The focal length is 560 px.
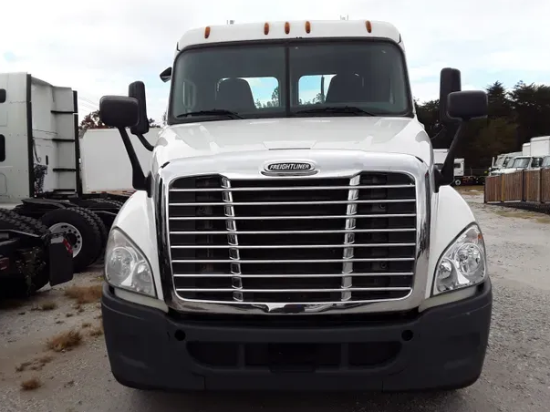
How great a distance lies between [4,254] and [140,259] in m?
3.30

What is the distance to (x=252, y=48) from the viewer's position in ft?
15.4

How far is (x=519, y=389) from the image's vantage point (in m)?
4.06

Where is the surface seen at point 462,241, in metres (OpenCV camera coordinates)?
(1.08, 0.20, 3.23)

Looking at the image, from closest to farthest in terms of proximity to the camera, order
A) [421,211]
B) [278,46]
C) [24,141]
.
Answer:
1. [421,211]
2. [278,46]
3. [24,141]

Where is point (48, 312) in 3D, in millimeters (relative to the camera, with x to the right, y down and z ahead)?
(-2546, 1196, 6215)

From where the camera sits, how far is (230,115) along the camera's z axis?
4373 millimetres

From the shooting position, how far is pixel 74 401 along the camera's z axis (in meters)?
3.87

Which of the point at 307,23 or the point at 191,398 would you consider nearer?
the point at 191,398

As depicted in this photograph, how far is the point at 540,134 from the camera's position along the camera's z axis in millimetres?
73223

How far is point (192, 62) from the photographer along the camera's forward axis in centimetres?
468

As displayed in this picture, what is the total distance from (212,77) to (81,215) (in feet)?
15.0

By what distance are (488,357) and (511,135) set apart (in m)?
65.0

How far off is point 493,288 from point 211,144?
16.9ft

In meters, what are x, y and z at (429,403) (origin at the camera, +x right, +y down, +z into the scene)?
(1.05, 1.35, 3.80)

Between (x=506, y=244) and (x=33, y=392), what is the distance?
10.0m

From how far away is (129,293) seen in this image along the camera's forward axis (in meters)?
3.20

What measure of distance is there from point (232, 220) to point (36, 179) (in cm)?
743

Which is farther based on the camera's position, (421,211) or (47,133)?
(47,133)

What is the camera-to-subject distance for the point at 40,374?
438 centimetres

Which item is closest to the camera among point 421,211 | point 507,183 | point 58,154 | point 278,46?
point 421,211

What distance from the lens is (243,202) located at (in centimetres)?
307

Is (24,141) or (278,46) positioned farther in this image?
(24,141)
